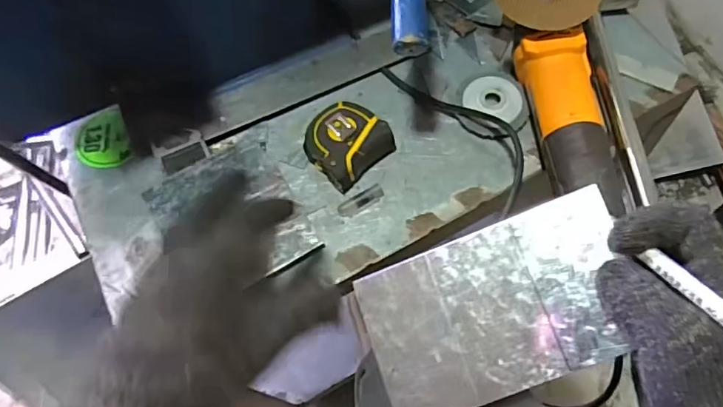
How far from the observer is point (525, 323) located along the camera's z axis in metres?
0.308

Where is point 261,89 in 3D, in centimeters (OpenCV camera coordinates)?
(-9.7, -11.7, 55.7)

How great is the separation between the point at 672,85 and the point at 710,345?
0.370 m

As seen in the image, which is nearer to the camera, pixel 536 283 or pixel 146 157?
pixel 536 283

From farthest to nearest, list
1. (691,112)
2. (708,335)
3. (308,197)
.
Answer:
(691,112) → (308,197) → (708,335)

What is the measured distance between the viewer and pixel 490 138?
50.6 cm

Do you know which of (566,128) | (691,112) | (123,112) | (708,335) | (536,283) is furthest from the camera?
(691,112)

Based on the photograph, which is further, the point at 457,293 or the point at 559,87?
the point at 559,87

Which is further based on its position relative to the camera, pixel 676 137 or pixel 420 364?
pixel 676 137

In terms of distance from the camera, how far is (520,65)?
0.493 m

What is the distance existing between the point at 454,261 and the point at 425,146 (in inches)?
8.26

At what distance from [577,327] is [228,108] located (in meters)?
0.395

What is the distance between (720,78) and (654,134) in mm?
768

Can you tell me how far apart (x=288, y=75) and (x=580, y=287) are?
0.379m

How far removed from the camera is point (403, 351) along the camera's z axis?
0.331 m

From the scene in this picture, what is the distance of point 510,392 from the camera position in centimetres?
30.6

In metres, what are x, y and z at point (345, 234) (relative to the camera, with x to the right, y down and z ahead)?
(-0.011, 0.028, 0.482)

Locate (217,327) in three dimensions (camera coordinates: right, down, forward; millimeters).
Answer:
(-76, 68, 305)

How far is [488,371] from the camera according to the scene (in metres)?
0.310

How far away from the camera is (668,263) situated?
267mm

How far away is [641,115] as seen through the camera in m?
0.505

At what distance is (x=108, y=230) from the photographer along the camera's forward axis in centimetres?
50.5

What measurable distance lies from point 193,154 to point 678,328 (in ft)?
1.412
